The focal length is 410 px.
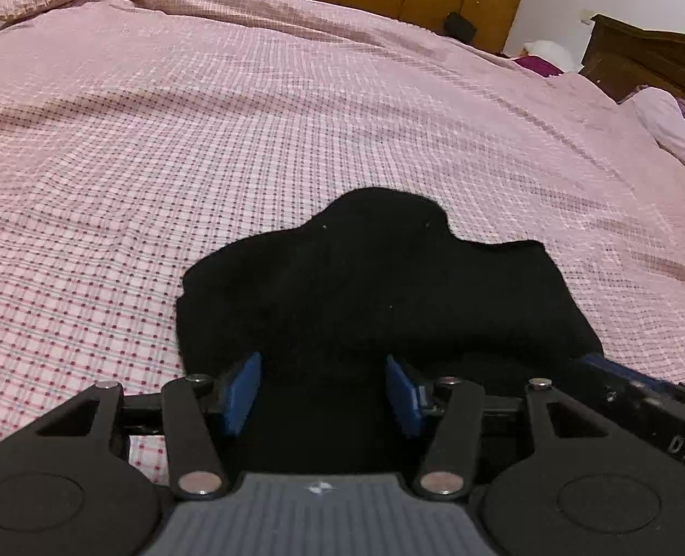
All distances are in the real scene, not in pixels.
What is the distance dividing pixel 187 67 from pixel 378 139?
10.68 inches

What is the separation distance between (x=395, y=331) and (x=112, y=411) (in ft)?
0.41

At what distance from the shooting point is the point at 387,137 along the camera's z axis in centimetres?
42.2

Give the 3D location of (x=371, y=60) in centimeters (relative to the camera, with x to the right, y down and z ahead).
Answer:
(6.0, -41.9, 71.8)

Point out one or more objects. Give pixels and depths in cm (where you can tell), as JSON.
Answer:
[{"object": "dark wooden headboard", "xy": [678, 65]}, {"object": "small black garment", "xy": [377, 283], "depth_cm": 20.0}, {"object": "pink checked bedspread", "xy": [103, 152], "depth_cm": 27.1}]

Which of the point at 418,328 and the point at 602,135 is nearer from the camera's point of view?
the point at 418,328

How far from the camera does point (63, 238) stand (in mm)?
198

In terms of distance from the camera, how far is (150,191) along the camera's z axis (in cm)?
25.0

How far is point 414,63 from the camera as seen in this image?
793 mm

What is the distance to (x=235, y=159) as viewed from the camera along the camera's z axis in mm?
305

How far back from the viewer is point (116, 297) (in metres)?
0.18

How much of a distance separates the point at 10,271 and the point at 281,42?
2.207 feet

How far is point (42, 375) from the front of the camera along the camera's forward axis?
0.14 metres

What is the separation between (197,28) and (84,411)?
30.71 inches

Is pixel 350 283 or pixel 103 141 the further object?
pixel 103 141

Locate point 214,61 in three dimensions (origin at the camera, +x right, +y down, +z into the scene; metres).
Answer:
(-0.173, -0.298, 0.493)

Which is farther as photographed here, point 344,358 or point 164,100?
point 164,100

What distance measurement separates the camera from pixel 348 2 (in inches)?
92.16
